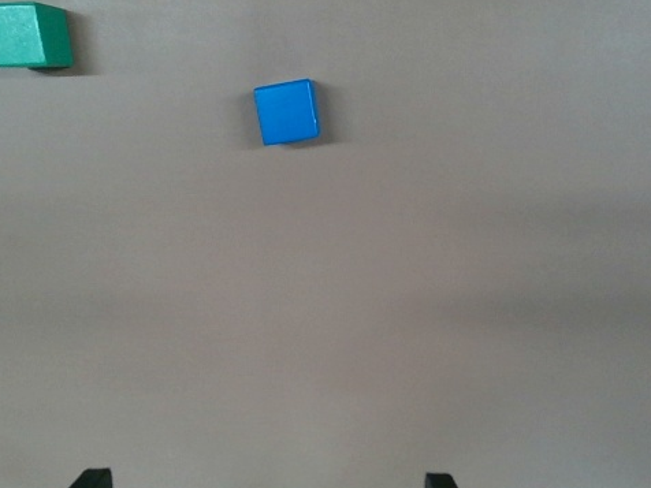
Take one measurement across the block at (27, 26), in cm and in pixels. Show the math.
Physical size ≈ 5.2 cm
Edge pixels: (27, 2), (27, 67)
Size in pixels = 67 − 2 = 65 px
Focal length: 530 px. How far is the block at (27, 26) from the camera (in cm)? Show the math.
Distance = focal length × physical size ÷ size in pixels = 530 × 5.2 ÷ 65 = 42.4 cm
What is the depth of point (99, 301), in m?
0.593
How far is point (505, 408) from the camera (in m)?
0.606
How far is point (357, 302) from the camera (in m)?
0.571
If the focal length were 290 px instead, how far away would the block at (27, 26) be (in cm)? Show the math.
Distance = focal length × physical size ÷ size in pixels = 290 × 5.2 ÷ 65 = 23.2 cm
